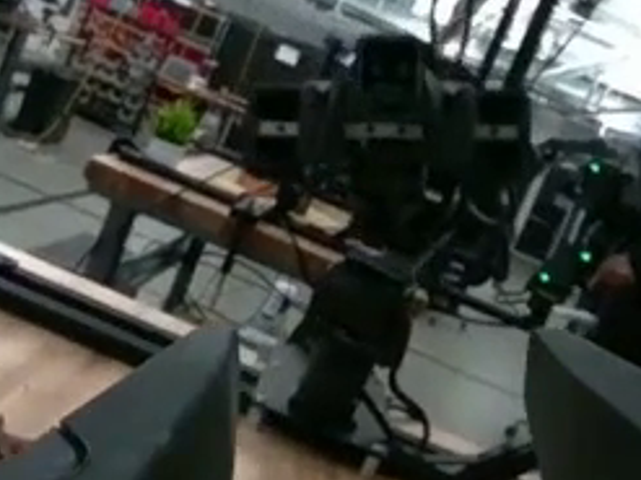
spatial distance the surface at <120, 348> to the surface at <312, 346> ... 0.165 m
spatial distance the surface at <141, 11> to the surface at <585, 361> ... 5.006 m
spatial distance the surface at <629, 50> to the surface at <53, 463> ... 4.738 m
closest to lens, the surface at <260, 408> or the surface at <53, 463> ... the surface at <53, 463>
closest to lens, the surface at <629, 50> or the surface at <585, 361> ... the surface at <585, 361>
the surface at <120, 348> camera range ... 0.675 m
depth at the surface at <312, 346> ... 0.735 m
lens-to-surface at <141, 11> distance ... 4.804 m
